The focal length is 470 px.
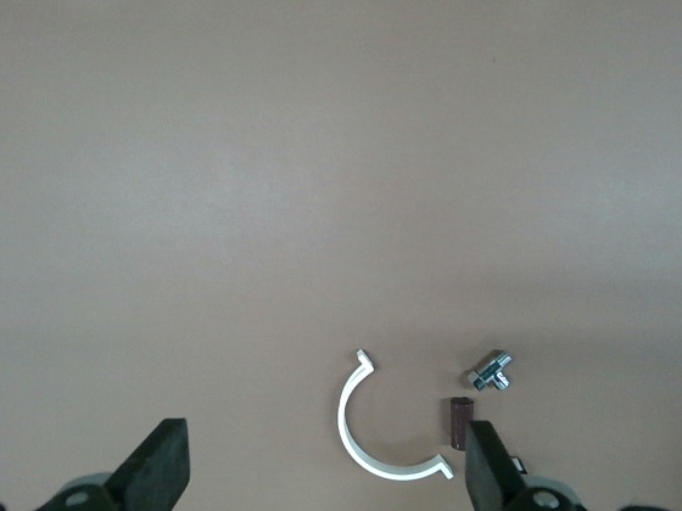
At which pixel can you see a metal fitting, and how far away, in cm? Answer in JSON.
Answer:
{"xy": [490, 371], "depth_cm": 58.5}

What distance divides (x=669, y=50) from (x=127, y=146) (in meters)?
0.692

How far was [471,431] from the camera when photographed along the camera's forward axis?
0.143 metres

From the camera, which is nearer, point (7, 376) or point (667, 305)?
point (667, 305)

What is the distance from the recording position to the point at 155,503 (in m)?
0.128

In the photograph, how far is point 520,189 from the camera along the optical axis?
590mm

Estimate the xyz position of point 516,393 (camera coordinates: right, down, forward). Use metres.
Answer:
(0.230, 0.180, 0.602)

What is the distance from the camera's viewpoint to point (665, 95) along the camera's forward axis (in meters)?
0.574

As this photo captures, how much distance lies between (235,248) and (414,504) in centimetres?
41.4

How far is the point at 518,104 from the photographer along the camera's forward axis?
23.07 inches

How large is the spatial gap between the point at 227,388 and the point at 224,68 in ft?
1.359

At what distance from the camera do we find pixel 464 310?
1.973 feet

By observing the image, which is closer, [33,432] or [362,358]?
[362,358]

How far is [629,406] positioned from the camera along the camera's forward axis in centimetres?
59.3

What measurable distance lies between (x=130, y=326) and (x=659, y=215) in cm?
69.8

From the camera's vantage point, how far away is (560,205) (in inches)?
23.14

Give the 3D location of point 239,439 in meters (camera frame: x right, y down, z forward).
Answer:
(-0.136, 0.247, 0.628)
